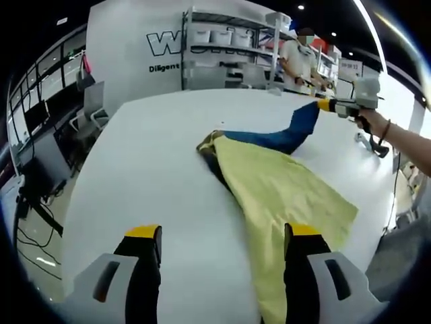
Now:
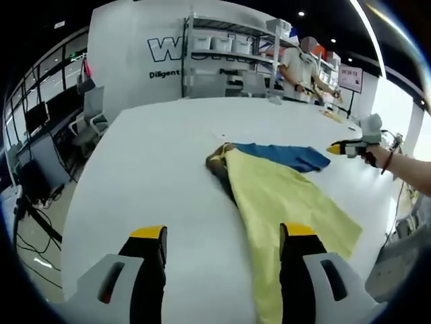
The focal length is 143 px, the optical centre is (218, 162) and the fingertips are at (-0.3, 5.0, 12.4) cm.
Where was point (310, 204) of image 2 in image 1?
[303, 186]
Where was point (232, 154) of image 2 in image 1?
[220, 141]
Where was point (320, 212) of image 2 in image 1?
[314, 193]
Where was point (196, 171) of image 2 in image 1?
[190, 160]
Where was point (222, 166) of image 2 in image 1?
[211, 153]
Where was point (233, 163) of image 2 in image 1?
[222, 150]
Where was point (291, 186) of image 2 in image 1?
[283, 169]
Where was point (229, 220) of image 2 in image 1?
[221, 204]
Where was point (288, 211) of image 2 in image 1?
[281, 193]
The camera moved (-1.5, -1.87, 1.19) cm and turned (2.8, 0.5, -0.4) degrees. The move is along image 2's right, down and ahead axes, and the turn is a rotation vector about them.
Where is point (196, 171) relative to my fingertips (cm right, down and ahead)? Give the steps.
Same point in image 1: (190, 160)
Lens distortion: small
With the camera's turn undone = (190, 160) rotated by (-2.8, -0.5, 0.4) degrees = (189, 167)
Shift in x = 189 − 196 = -7 px, too small to triangulate
Depth ≈ 32.1 cm
Right of the camera ≈ -4.9 cm
Down from the camera ≈ 2.2 cm
Offset = (right, down, depth) − fingertips = (-4.9, 2.2, 32.1) − (-0.3, 5.0, 12.4) = (-4.6, -2.8, 19.7) cm
If I closed now, would that point be between the fingertips? no
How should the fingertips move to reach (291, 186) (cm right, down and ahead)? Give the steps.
Same point in image 1: (283, 169)
Lens distortion: small
With the camera's turn undone = (283, 169) rotated by (-2.8, -0.5, 0.4) degrees = (282, 176)
Shift in y = 176 − 186 = -10 px
Pixels from centre = 176 − 162 = 14 px
Depth = (focal length × move down − pixels from centre × move ahead) / shift = (143 × (-1.87) − 14 × 1.19) / (-10) = (-267.41 − 16.66) / (-10) = -284.07 / (-10) = 28.4 cm
Right of the camera ≈ 16.2 cm
Down from the camera ≈ 5.4 cm
Offset = (right, down, depth) − fingertips = (16.2, 5.4, 28.4) − (-0.3, 5.0, 12.4) = (16.5, 0.4, 16.0) cm
If I closed now, would that point be between the fingertips? no
